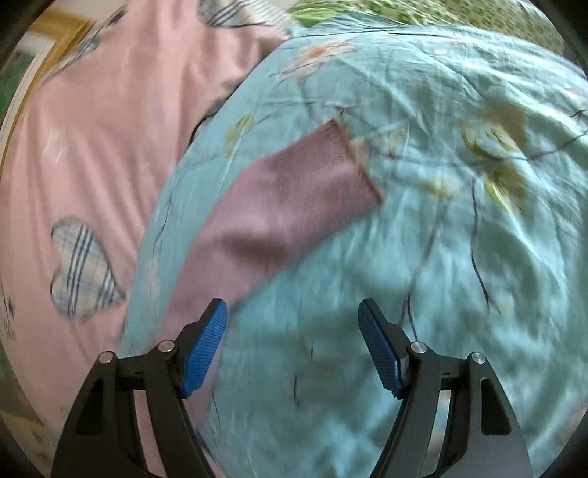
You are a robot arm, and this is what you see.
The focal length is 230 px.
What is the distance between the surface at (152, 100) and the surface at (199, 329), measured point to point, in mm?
It's about 457 mm.
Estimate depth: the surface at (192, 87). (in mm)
343 mm.
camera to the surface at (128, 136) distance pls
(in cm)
Its depth is about 31.7 cm.
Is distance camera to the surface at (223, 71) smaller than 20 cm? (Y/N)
N
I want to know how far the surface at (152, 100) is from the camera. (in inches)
It's roughly 12.3 in from the lens.
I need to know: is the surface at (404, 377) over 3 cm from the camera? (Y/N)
Y
